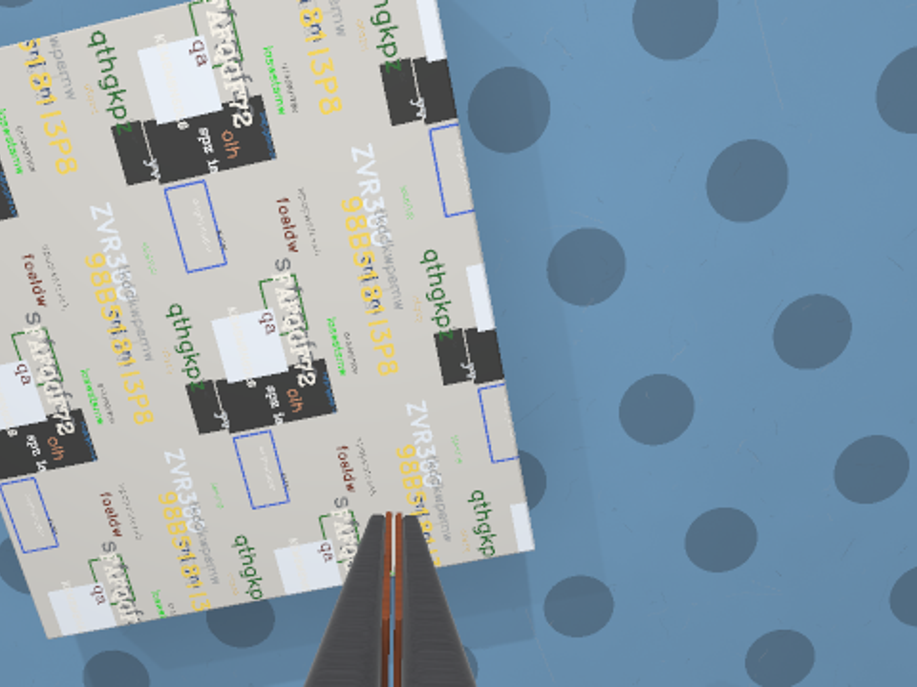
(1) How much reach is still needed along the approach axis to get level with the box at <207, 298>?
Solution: 6 cm
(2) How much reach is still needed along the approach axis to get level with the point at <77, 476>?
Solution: 6 cm
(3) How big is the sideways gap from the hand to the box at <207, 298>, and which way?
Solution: 6 cm to the left
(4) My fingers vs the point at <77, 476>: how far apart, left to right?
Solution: 10 cm to the left
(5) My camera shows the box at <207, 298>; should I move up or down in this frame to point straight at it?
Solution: Up
